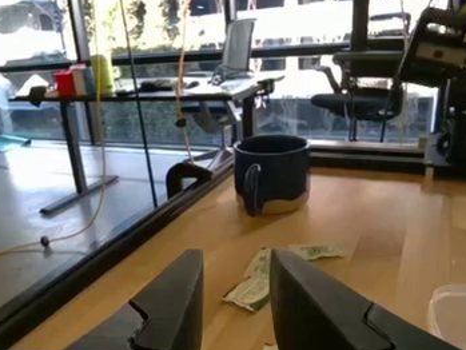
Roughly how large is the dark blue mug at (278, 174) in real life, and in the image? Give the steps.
Physical span ≈ 10.0 cm
Endpoints: (235, 176), (308, 174)
Apparent span = √((308 − 235)² + (176 − 174)²) = 73 px
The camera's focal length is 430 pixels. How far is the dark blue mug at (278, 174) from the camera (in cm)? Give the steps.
Depth = focal length × physical span / apparent span = 430 × 10.0 / 73 = 58.9 cm
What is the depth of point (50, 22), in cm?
399.4
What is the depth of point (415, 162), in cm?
70.3
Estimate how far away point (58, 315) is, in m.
0.413
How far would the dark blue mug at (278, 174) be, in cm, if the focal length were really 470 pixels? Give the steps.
Depth = focal length × physical span / apparent span = 470 × 10.0 / 73 = 64.4 cm
